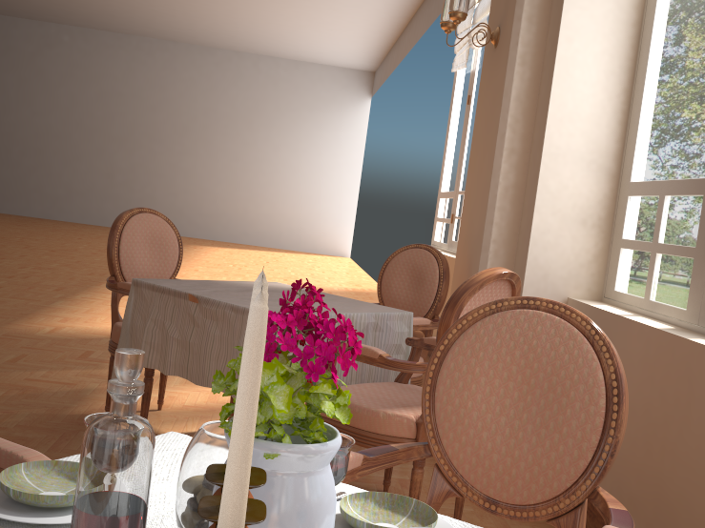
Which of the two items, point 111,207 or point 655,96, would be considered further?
point 111,207

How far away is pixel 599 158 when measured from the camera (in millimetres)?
3559

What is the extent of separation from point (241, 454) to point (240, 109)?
17773 mm

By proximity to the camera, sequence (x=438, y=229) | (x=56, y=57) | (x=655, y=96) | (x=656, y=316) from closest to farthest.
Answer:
(x=656, y=316) → (x=655, y=96) → (x=438, y=229) → (x=56, y=57)

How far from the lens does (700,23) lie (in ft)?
9.88

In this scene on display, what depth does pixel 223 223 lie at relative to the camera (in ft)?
58.8

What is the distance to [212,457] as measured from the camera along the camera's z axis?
0.81 m

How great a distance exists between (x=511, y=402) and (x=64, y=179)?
1732cm

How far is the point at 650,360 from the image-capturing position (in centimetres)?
274

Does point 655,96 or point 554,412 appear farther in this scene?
point 655,96

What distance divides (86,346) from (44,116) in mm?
13574

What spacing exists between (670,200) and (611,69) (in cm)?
75

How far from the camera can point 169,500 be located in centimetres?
102

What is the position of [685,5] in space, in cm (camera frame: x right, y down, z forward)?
(126, -98, 315)

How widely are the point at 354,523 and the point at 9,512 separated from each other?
0.37 meters

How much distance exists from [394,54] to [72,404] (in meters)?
11.5

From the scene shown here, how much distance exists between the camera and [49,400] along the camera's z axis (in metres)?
3.91

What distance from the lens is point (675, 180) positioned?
304cm

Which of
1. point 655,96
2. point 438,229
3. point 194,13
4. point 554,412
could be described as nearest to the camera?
point 554,412

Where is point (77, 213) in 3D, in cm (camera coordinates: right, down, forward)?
(-569, -104, 1767)

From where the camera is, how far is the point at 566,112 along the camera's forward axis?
3.53m

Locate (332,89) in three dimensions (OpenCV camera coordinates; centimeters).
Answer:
(-42, -371, 1788)
